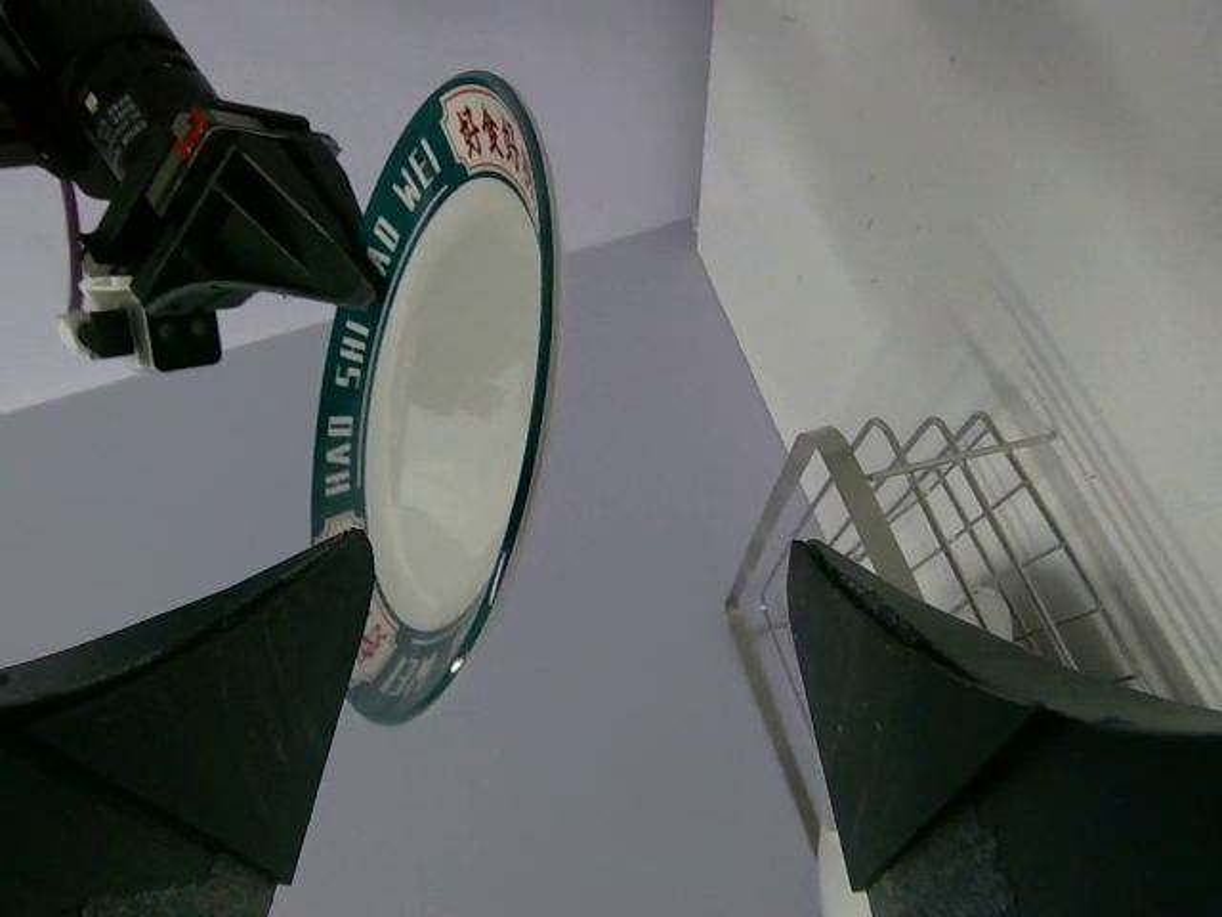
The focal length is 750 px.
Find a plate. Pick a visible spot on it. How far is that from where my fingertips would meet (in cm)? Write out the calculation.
Where the fingertips would meet: at (578, 552), depth ≈ 14.9 cm
Plate: at (434, 400), depth ≈ 28.9 cm
Ahead = object depth − fingertip depth = 28.9 − 14.9 = 14.0 cm
Right of the fingertips ≈ -6.1 cm
Down from the fingertips ≈ -4.2 cm
Straight-line distance = √(ahead² + right² + down²) = √(14.0² + (-6.1)² + (-4.2)²) = 15.8 cm
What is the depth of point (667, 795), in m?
0.639
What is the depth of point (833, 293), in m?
0.537
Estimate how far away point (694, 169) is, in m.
0.802
